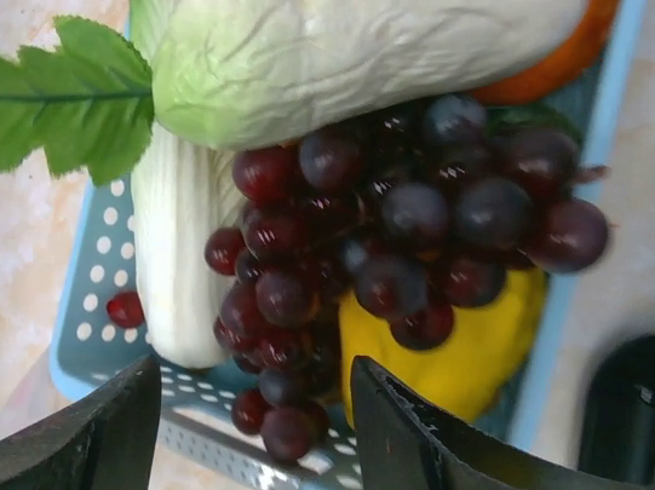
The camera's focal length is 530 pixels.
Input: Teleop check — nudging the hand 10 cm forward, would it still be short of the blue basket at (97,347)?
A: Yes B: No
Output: B
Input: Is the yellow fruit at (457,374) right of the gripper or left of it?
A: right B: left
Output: A
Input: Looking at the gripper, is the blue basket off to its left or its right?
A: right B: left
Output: B
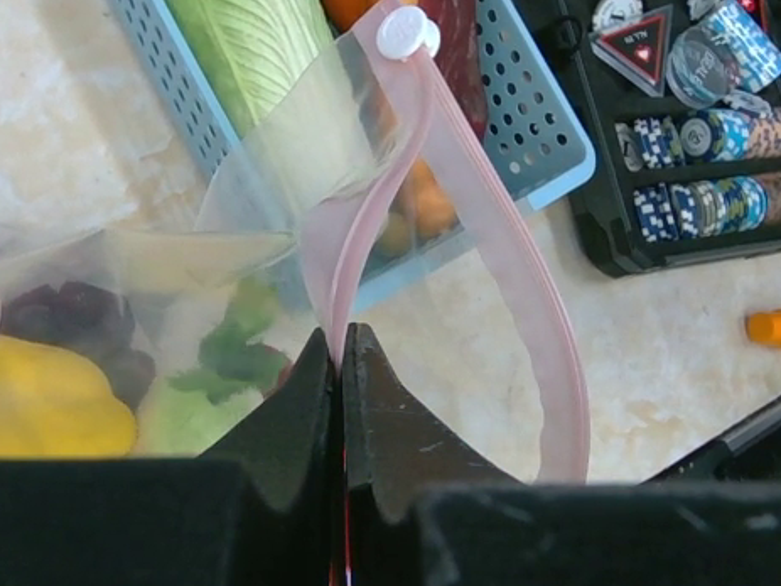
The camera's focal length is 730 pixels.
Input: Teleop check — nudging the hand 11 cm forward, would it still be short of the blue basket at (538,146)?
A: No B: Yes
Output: B
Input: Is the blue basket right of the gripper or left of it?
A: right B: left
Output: A
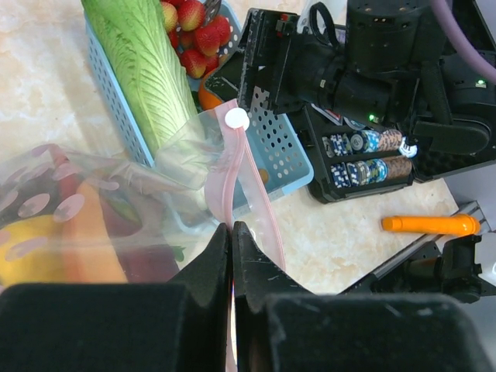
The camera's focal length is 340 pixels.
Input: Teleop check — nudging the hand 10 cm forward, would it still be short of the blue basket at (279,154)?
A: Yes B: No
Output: A
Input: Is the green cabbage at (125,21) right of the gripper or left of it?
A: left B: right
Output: A
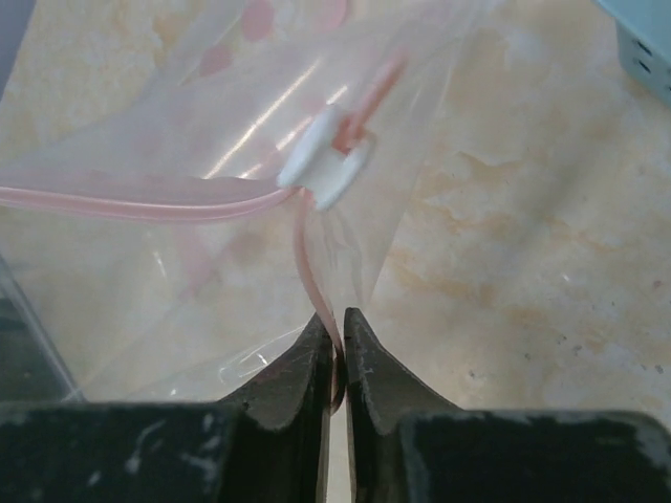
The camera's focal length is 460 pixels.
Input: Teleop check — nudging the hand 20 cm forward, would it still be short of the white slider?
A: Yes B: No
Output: B
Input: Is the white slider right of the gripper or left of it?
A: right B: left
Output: B
